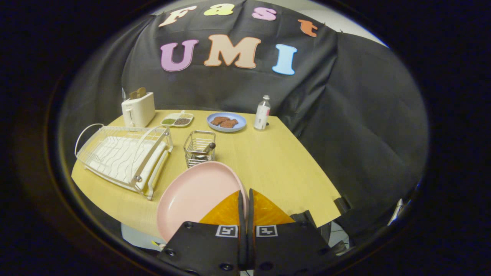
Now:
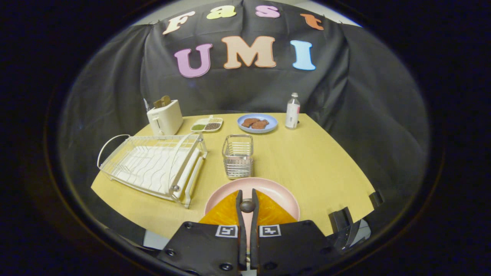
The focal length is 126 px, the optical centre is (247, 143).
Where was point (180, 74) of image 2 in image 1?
[161, 67]
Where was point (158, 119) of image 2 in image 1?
[131, 110]
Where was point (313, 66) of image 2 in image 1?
[292, 71]
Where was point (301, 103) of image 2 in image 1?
[273, 106]
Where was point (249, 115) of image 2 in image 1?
[220, 113]
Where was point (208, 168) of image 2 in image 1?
[171, 162]
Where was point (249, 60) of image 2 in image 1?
[230, 59]
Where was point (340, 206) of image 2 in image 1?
[301, 209]
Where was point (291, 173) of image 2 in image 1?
[252, 172]
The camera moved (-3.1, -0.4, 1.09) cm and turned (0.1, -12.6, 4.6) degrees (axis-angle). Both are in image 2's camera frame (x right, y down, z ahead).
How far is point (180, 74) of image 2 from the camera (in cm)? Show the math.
Match in image 1: (161, 67)
Lens distortion: too large to triangulate
Estimated depth: about 67.7 cm
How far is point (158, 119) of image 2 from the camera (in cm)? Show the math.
Match in image 1: (131, 110)
Lens distortion: too large to triangulate
Estimated depth: about 47.0 cm
